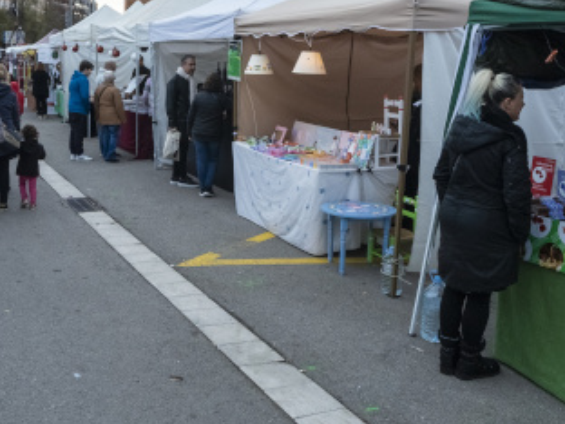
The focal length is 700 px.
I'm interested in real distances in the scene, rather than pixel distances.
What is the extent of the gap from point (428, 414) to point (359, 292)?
2.09 m

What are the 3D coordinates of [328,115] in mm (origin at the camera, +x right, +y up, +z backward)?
(618, 1376, -9918)

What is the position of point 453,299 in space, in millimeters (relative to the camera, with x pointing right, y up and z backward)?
(998, -510, -4384)

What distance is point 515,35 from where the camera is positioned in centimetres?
473

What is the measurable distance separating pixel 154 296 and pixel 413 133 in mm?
3034

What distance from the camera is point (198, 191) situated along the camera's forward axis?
10.4 meters

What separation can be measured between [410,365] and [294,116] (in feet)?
18.8

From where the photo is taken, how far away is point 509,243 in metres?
4.17

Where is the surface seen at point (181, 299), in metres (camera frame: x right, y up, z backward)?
(-0.83, -0.70, -5.69)

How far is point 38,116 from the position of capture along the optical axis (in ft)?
71.3

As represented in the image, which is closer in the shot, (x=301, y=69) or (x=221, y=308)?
(x=221, y=308)

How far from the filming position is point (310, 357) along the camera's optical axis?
15.5ft

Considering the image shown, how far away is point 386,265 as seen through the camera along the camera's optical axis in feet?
20.3

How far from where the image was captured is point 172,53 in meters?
12.1

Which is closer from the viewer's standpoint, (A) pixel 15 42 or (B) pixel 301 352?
(B) pixel 301 352

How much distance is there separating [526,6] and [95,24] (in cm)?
1463

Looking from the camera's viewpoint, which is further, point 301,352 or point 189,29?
point 189,29

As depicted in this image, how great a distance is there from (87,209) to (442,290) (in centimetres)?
553

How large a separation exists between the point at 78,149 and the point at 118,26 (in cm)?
372

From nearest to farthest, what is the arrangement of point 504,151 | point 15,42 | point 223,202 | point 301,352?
point 504,151
point 301,352
point 223,202
point 15,42

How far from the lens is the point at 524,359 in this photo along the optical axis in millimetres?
4577

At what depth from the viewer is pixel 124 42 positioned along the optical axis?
15523mm

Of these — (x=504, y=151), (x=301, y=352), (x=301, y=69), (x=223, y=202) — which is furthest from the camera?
(x=223, y=202)
